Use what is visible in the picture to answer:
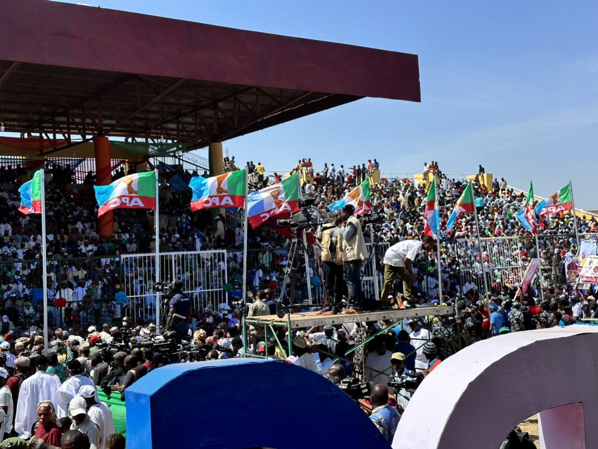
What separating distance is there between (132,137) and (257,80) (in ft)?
29.1

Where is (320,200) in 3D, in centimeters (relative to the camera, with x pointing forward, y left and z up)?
(2578, -78, 87)

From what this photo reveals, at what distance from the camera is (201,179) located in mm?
16172

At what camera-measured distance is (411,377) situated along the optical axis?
6.21 metres

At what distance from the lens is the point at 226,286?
18.2 m

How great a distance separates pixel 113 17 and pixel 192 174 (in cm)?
1039

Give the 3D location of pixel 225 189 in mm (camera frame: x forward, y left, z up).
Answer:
(15812, 1649, 795)

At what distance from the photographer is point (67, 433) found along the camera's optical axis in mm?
5355

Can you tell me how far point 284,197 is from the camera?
16312 millimetres

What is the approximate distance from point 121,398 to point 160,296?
9237 millimetres

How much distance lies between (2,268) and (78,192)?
8.15m

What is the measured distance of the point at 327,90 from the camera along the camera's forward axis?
19359 millimetres

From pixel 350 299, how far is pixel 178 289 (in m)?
3.25

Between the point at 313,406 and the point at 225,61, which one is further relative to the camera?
the point at 225,61

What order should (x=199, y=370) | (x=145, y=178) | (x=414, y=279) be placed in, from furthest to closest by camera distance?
(x=145, y=178) > (x=414, y=279) > (x=199, y=370)

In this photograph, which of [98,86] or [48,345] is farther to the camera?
[98,86]

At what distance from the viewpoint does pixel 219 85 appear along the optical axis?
2066 cm

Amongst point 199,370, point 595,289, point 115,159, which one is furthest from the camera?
point 115,159

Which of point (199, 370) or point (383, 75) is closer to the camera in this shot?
point (199, 370)

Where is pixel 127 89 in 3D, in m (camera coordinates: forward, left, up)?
(20.98, 5.12, 4.02)

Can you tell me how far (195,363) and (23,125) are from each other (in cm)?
2382

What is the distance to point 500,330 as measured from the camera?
42.7ft

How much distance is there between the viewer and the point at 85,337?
46.7 ft
